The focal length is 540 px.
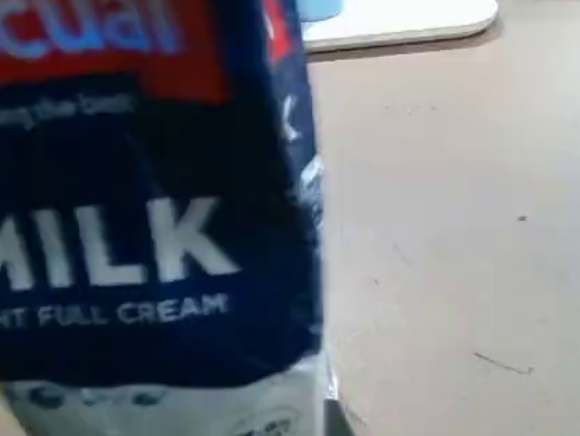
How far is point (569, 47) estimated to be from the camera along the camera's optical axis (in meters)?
0.396

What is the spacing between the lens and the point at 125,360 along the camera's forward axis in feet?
0.244

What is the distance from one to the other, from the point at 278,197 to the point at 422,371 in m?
0.164

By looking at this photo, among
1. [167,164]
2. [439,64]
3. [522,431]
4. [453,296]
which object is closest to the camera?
[167,164]

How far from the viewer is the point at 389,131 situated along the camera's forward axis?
0.339 meters

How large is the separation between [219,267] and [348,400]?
0.489ft

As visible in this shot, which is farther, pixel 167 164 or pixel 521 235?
pixel 521 235

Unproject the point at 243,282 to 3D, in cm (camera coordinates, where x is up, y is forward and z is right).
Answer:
(-0.8, 7.0, -0.6)

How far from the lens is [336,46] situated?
0.435 metres

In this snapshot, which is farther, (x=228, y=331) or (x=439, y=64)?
(x=439, y=64)

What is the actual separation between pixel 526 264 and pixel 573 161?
0.283 feet

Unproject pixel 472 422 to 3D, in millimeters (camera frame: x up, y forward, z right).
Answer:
(-71, 190, 63)

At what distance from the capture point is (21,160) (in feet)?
0.189

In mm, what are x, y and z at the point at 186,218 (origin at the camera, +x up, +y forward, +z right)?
(0, 64, -12)

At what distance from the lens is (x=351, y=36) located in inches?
16.85

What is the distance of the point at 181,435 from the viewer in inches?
3.29

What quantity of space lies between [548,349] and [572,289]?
34 mm

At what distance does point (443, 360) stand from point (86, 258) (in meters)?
0.175

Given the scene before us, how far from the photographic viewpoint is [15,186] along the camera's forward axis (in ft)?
0.194

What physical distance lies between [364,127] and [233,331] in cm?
28.7

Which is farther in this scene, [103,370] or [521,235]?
[521,235]

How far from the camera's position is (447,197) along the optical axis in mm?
284

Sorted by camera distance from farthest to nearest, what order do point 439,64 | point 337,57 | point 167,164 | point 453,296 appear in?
point 337,57
point 439,64
point 453,296
point 167,164
